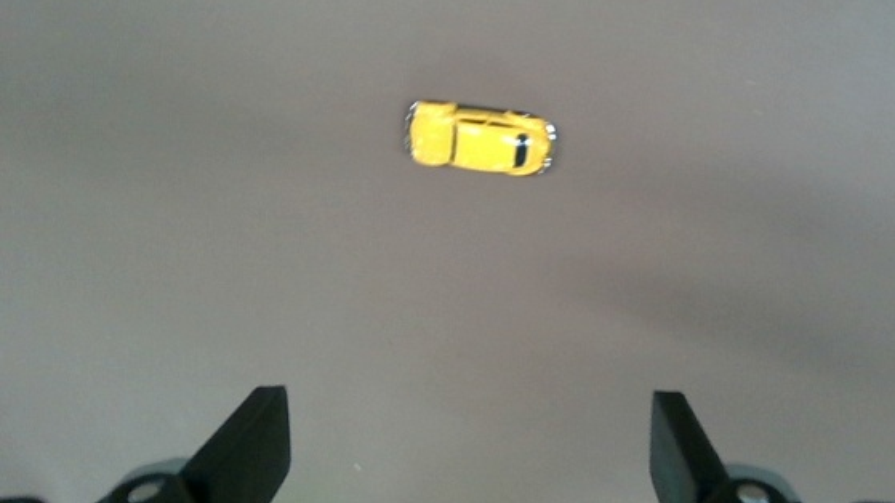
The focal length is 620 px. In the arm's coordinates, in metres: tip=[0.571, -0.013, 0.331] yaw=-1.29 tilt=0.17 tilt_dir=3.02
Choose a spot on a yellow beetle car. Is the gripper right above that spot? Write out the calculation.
Yellow beetle car: pixel (489, 140)
Going straight down, the gripper lands at: (524, 151)
Error right in the picture ≈ -0.025 m
Error up in the picture ≈ 0.008 m
Picture right, in the arm's axes = (cos(yaw), sin(yaw)) = (cos(-1.29), sin(-1.29)) = (0.277, -0.961)
Picture up, in the arm's axes = (-sin(yaw), cos(yaw)) = (0.961, 0.277)
Move = error right × picture right + error up × picture up = -0.025 × (0.277, -0.961) + 0.008 × (0.961, 0.277) = (0.001, 0.026) m
Goal = tip + move = (0.571, -0.013) + (0.001, 0.026) = (0.572, 0.013) m
Distance to move = √(0.001² + 0.026²) = 0.026 m
Lined up (within 0.02 m)? 0.026 ≥ 0.02, so no
